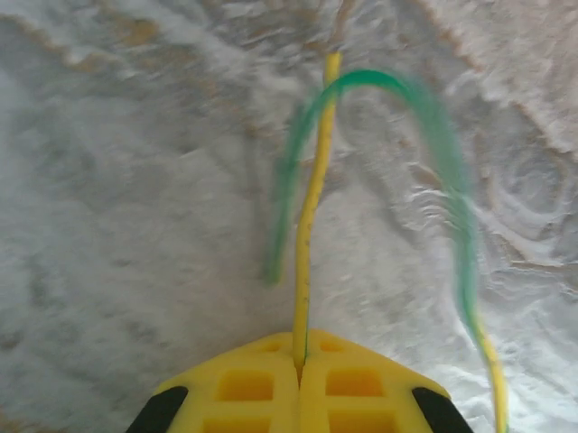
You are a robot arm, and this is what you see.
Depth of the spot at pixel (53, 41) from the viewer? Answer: 6.2 centimetres.
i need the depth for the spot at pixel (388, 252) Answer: 10.1 centimetres.
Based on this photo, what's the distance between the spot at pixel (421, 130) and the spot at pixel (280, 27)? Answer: 4.7 centimetres.
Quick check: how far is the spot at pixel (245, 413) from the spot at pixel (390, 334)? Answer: 6.1 centimetres.
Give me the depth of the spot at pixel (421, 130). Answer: 9.8 centimetres.
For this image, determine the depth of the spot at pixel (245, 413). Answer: 5.8 centimetres.
